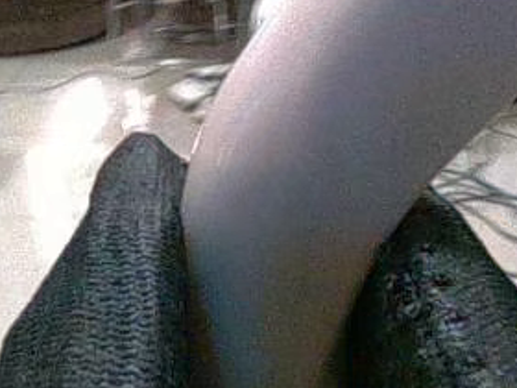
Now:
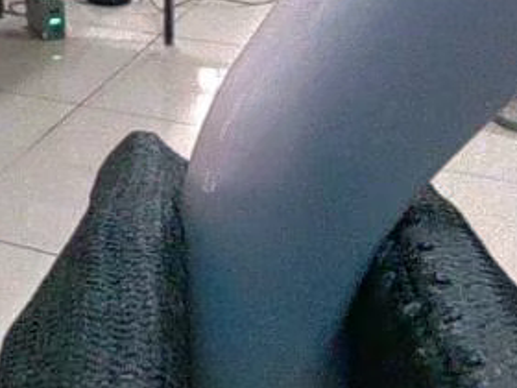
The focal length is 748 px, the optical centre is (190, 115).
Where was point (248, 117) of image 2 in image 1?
moved
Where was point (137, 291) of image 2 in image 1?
on the gripper
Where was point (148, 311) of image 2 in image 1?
on the gripper
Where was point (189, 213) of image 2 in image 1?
on the gripper
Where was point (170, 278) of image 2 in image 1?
on the gripper
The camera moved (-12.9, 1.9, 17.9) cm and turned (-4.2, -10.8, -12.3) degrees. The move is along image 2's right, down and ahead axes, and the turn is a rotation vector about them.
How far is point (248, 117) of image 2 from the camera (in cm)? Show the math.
Match in image 1: it moved, so can't triangulate
Estimated depth ≈ 7.3 cm
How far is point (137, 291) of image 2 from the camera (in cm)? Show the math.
Match in image 1: it moves with the camera, so can't triangulate
Estimated depth ≈ 6.4 cm
